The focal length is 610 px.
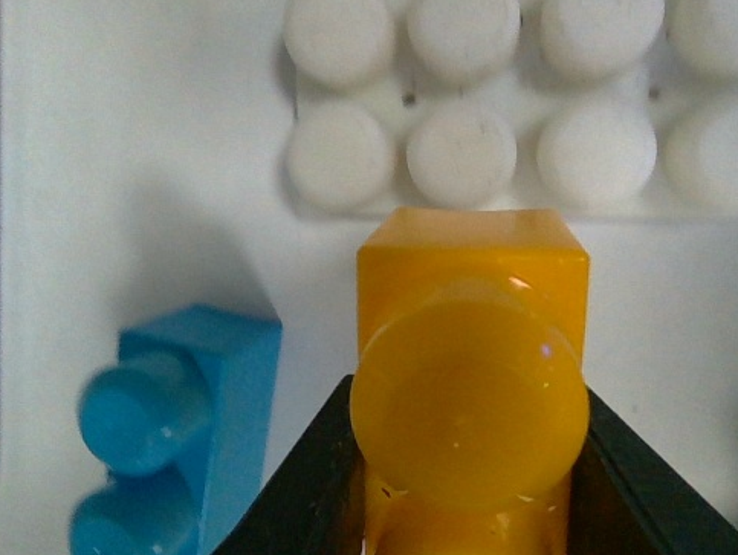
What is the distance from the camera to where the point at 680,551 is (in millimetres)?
62

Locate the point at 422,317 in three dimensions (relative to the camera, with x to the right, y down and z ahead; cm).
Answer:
(0.6, 0.5, 7.1)

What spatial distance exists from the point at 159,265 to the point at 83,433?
0.07m

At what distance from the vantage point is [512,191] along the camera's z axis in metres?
0.15

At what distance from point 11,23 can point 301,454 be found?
19.5 centimetres

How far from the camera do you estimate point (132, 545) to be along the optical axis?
0.14m

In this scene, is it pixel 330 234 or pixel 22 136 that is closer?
pixel 330 234

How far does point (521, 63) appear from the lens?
5.88 inches

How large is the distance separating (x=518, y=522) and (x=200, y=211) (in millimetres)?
144

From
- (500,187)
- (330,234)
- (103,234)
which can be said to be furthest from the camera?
(103,234)

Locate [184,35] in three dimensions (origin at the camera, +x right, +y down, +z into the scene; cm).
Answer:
(-5.6, -7.3, 18.7)

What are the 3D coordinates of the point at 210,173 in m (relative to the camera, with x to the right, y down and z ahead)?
(-0.048, -0.032, 0.189)

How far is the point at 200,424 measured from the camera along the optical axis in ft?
0.50

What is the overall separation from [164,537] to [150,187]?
0.10 meters

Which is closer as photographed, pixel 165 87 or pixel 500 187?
pixel 500 187

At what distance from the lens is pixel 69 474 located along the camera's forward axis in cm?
22.0

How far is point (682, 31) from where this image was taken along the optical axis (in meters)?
0.13

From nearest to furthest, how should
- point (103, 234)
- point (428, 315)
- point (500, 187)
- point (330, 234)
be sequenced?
point (428, 315)
point (500, 187)
point (330, 234)
point (103, 234)

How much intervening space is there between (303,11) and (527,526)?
12.9cm

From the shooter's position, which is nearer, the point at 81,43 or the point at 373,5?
the point at 373,5

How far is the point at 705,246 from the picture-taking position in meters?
0.16

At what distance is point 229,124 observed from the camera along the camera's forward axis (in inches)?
7.32

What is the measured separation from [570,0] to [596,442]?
3.93 inches
